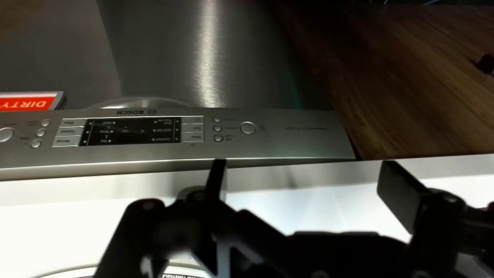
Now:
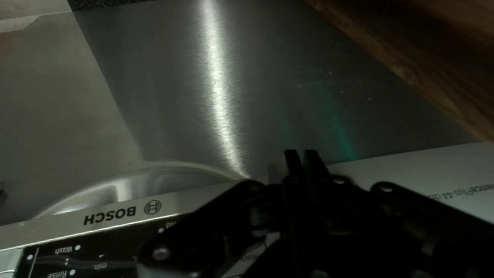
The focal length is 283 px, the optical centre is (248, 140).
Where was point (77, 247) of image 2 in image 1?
[113, 122]
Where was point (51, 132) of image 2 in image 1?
[90, 71]
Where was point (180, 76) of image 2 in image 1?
[174, 50]
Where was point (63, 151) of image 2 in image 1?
[98, 82]
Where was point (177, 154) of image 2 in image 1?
[167, 94]
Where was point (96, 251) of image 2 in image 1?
[123, 125]
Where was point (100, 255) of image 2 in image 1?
[125, 127]
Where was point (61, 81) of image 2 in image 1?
[92, 40]
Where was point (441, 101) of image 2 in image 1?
[329, 91]
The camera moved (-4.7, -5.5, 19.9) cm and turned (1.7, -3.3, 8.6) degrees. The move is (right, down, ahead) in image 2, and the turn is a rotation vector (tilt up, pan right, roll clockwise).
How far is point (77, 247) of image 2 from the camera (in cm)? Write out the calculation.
In image 1: (113, 122)
Lens distortion: small
Corrected for the turn = (113, 122) rotated by (-1.7, 3.3, -8.6) degrees = (132, 149)
Parallax in y = 149 - 247 = -98 px
Pixels from centre = 149 - 140 = 9 px
Depth = (focal length · move down - pixels from centre · move ahead) / parallax = (283 · (-5.5) - 9 · 19.9) / (-98) = (-1556.5 - 179.1) / (-98) = -1735.6 / (-98) = 17.7 cm
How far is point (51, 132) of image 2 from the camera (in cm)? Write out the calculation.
In image 1: (90, 71)
Lens distortion: small
Corrected for the turn = (90, 71) rotated by (-1.7, 3.3, -8.6) degrees = (104, 104)
Parallax in x = 104 - 51 = 53 px
Pixels from centre = 104 - 248 = -144 px
Depth = (focal length · move right - pixels from centre · move ahead) / parallax = (283 · (-4.7) - (-144) · 19.9) / 53 = (-1330.1 - (-2865.6)) / 53 = 1535.5 / 53 = 29.0 cm
